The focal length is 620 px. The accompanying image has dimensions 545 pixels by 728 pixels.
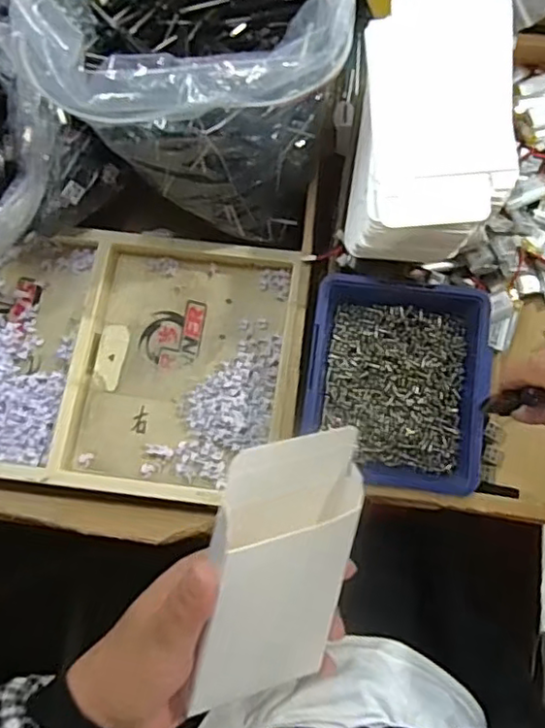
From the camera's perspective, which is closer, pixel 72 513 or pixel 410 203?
pixel 410 203

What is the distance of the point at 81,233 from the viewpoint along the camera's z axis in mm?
515

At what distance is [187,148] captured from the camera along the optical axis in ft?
1.31

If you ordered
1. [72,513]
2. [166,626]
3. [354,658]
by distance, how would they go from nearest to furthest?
[166,626]
[354,658]
[72,513]

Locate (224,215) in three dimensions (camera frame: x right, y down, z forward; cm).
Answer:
(-3.5, -11.2, 46.0)

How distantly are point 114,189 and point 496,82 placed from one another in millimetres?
298

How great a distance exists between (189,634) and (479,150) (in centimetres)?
31.1

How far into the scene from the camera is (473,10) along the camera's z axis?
1.274 ft

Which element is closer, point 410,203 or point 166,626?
point 166,626

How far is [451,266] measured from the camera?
0.46 meters

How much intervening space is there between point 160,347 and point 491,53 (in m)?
0.33

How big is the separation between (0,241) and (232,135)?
0.21 m

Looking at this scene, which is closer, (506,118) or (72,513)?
(506,118)

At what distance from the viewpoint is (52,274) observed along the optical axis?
0.53 m

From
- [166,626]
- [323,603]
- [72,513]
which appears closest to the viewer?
[166,626]

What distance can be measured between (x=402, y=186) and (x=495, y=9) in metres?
0.15

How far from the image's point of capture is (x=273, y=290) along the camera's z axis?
50.1 cm

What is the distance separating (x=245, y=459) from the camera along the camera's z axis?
0.887 feet

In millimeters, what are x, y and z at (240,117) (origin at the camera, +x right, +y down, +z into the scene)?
(-20, -157, 383)

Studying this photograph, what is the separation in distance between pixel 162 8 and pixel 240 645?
431 mm

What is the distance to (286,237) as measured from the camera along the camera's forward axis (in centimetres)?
49.4

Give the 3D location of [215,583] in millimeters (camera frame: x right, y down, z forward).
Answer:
(-22, 88, 272)

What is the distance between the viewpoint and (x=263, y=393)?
1.593 ft
